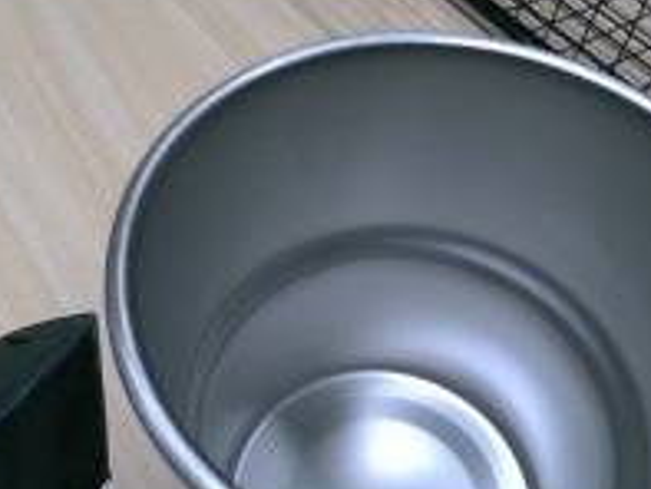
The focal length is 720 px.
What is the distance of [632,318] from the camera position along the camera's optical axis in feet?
0.316

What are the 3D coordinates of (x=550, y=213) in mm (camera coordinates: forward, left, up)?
(101, -32, 4)

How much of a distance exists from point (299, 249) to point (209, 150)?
0.094ft

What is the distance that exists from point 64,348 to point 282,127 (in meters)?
0.038

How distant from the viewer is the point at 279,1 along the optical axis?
0.254 m

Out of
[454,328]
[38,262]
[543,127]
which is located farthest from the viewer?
[38,262]

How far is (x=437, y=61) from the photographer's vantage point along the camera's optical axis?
95 millimetres

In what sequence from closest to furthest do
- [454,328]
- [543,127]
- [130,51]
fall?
[543,127] < [454,328] < [130,51]

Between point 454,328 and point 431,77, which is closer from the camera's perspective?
point 431,77

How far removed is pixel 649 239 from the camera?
0.091 metres

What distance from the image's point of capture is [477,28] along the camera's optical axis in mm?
253

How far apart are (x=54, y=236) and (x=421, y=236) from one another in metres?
0.107

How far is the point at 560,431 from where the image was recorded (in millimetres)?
113

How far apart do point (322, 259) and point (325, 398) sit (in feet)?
0.105

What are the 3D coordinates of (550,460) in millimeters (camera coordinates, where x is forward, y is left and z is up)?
(115, -37, -36)

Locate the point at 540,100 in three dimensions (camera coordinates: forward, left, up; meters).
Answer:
(0.094, -0.028, 0.018)

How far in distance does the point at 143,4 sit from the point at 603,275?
0.198 meters

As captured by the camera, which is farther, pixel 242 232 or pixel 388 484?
pixel 388 484

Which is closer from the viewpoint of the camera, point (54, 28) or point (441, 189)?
point (441, 189)

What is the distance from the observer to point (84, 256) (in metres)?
0.179

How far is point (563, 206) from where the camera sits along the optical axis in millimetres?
100

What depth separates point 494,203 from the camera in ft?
0.347

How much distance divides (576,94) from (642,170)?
0.013m
